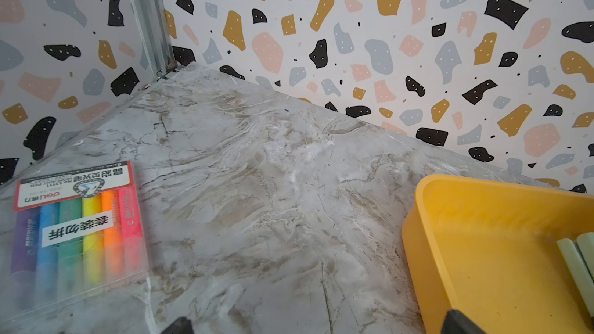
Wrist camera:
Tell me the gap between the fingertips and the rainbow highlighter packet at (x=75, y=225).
roughly 0.246 m

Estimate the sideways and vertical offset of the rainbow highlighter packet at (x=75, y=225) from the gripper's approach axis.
0.211 m to the left, 0.039 m down

